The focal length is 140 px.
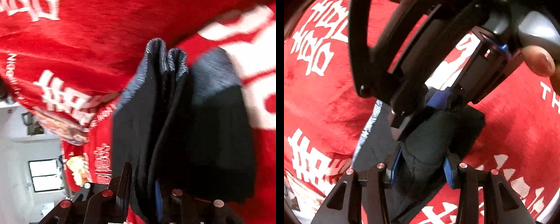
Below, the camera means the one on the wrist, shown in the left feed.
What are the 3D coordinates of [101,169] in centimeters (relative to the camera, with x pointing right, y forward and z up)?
(-15.5, 53.3, -23.9)

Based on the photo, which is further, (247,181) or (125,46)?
(125,46)

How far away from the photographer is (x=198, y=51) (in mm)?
196

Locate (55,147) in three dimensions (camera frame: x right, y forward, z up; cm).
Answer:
(-193.6, 279.7, -77.7)

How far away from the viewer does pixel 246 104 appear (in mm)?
123

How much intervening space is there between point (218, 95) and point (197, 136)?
0.048 metres

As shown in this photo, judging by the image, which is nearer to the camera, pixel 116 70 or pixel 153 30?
pixel 153 30

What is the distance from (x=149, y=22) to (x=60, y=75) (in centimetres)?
30.5

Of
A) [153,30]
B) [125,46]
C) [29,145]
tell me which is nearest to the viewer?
[153,30]

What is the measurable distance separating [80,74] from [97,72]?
0.168ft

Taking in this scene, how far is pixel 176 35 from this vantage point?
20.0cm

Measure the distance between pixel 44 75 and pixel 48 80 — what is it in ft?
0.073

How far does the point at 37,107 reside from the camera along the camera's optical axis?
0.576 metres

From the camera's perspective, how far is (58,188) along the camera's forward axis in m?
2.718

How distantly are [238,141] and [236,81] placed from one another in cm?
6.0

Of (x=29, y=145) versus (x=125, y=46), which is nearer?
(x=125, y=46)

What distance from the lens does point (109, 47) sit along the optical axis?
0.756 ft

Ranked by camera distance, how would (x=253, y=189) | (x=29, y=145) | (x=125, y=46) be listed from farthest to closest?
(x=29, y=145) → (x=125, y=46) → (x=253, y=189)

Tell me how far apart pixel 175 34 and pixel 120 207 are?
23.6 cm

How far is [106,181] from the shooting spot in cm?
49.4

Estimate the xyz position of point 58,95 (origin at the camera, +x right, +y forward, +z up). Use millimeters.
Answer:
(-306, 480, 72)

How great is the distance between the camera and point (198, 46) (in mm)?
195

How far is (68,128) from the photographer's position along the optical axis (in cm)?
68.3
